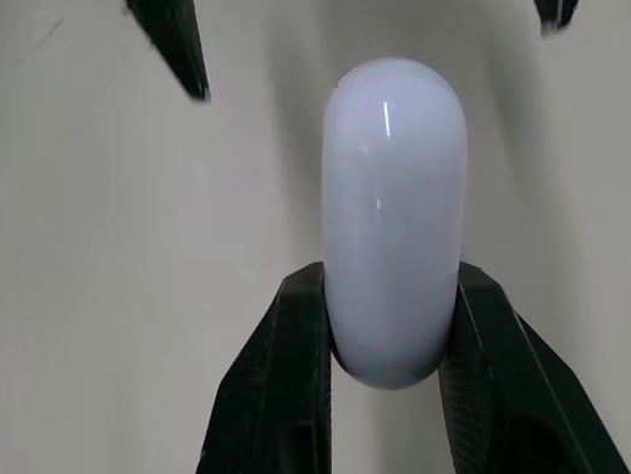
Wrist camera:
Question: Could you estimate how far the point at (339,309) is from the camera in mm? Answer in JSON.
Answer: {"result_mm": 74}

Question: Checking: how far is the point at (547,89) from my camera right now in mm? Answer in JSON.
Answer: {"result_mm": 182}

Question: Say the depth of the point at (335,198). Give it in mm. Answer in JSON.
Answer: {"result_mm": 71}

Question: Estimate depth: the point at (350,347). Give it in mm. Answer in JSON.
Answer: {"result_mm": 74}

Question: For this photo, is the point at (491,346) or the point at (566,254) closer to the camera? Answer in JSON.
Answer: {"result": "point at (491,346)"}

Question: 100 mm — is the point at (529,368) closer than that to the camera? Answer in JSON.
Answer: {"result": true}

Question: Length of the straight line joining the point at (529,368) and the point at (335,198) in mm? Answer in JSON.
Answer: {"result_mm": 36}

